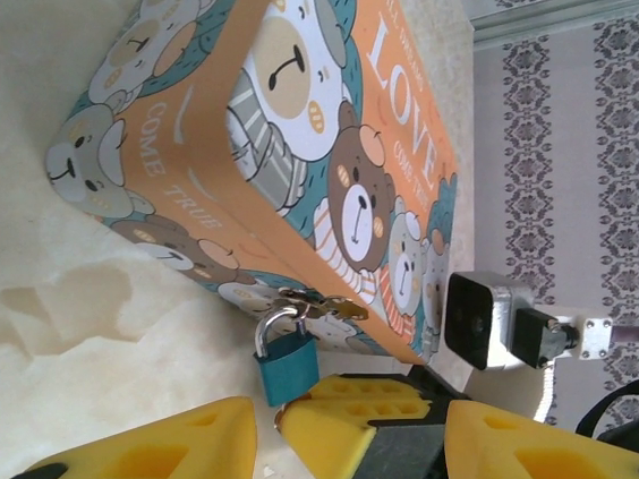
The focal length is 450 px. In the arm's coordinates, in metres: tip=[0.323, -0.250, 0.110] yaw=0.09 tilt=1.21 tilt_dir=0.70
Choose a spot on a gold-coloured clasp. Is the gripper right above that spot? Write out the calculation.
Gold-coloured clasp: at (323, 307)
Spot straight below the gripper: (67, 385)
Error right in the image ≈ 0.057 m
Error up in the image ≈ 0.024 m
Image right, in the arm's axes = (cos(yaw), sin(yaw)) = (cos(0.09), sin(0.09)) = (0.996, 0.090)
Image up, in the arm's axes = (-sin(yaw), cos(yaw)) = (-0.090, 0.996)
Move = error right × image right + error up × image up = 0.057 × (0.996, 0.090) + 0.024 × (-0.090, 0.996) = (0.055, 0.029) m
Goal = tip + move = (0.323, -0.250) + (0.055, 0.029) = (0.378, -0.221) m
Distance to move = √(0.055² + 0.029²) = 0.062 m
Lined up (within 0.02 m)? 0.062 ≥ 0.02, so no
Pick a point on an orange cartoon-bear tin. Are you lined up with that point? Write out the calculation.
Orange cartoon-bear tin: at (332, 153)
Spot straight below the gripper: (67, 385)
Error right in the image ≈ 0.026 m
Error up in the image ≈ 0.070 m
Image right, in the arm's axes = (cos(yaw), sin(yaw)) = (cos(0.09), sin(0.09)) = (0.996, 0.090)
Image up, in the arm's axes = (-sin(yaw), cos(yaw)) = (-0.090, 0.996)
Move = error right × image right + error up × image up = 0.026 × (0.996, 0.090) + 0.070 × (-0.090, 0.996) = (0.020, 0.072) m
Goal = tip + move = (0.323, -0.250) + (0.020, 0.072) = (0.343, -0.178) m
Distance to move = √(0.020² + 0.072²) = 0.075 m
Lined up (within 0.02 m)? 0.075 ≥ 0.02, so no
